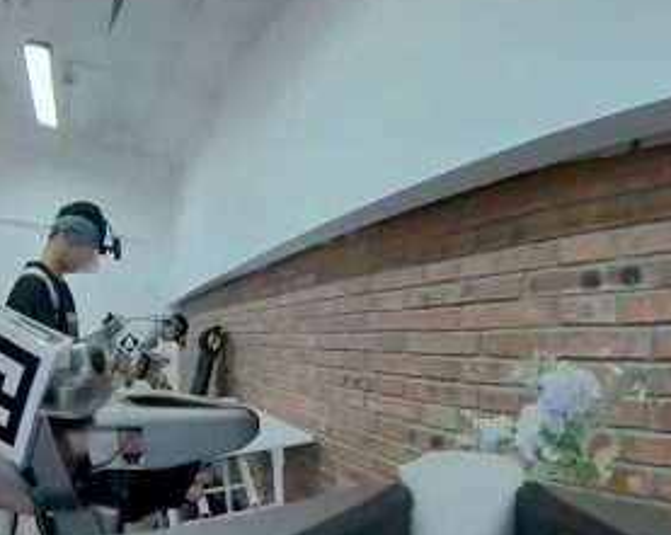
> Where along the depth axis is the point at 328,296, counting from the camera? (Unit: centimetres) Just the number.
127.8
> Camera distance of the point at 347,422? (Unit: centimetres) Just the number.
108.8
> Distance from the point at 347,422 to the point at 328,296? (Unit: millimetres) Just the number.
424
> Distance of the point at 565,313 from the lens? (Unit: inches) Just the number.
21.4
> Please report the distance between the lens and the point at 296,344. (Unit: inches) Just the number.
56.9
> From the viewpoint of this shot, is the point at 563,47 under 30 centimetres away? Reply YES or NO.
NO
